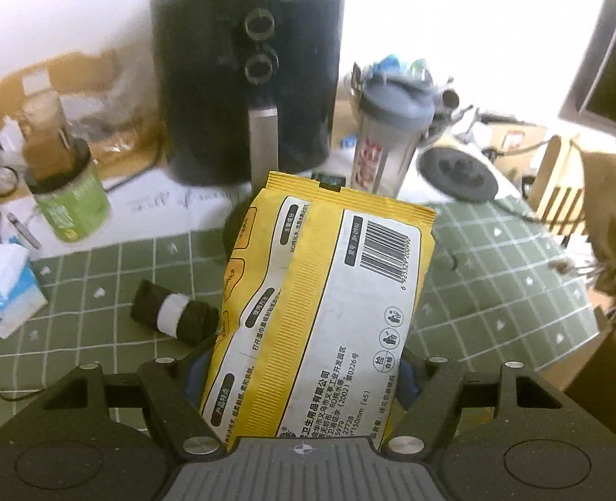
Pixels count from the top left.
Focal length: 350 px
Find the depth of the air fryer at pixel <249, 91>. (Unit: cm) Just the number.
35.4
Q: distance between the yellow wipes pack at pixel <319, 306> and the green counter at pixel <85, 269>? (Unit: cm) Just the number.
37.7
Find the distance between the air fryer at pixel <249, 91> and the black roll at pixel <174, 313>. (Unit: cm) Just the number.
24.8
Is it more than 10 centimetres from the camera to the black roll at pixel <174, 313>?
Yes
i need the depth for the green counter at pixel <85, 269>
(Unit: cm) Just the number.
36.9
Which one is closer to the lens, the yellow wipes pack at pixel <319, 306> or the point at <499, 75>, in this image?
yellow wipes pack at pixel <319, 306>
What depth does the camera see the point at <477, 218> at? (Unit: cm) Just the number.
49.0
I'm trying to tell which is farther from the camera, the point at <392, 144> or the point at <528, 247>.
point at <528, 247>
